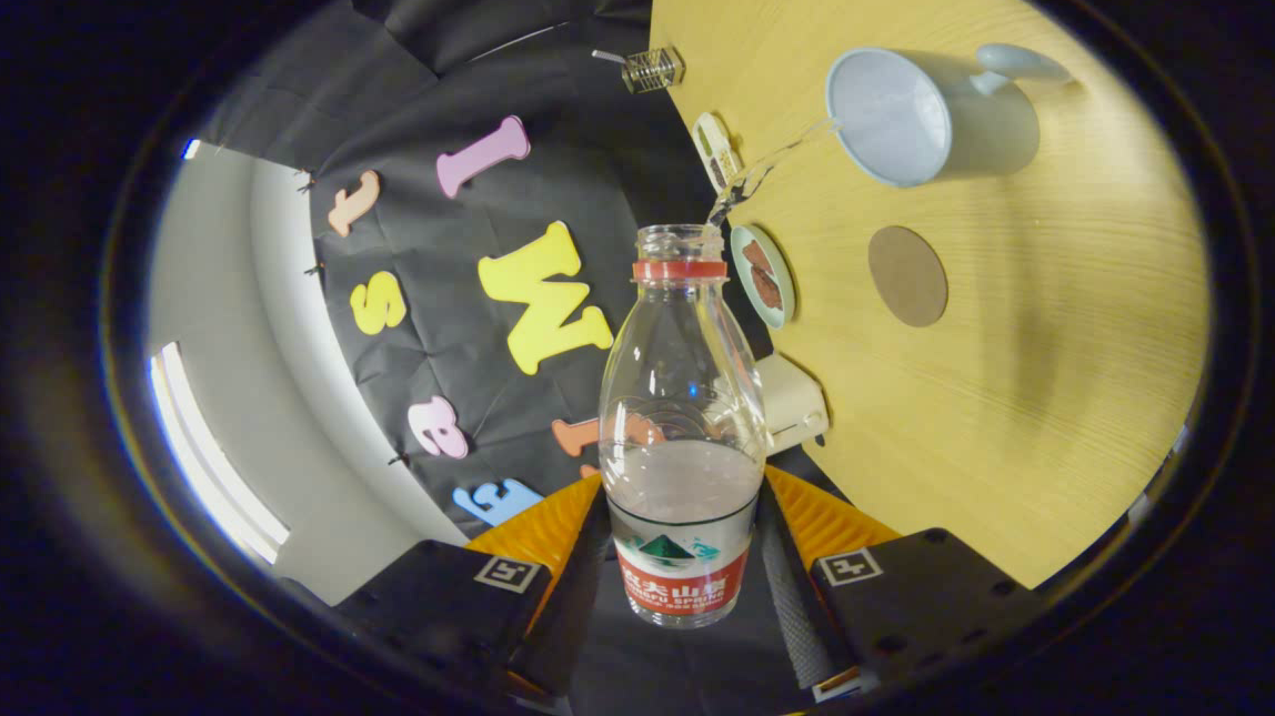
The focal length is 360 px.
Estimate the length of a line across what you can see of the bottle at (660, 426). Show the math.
Physical size ≈ 5.2 cm
Edge pixels: (600, 428), (765, 424)
Size in the image = √((765 − 600)² + (428 − 424)²) = 165 px
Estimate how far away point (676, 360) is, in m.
0.10
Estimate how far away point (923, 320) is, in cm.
27.0
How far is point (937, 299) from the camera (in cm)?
24.1
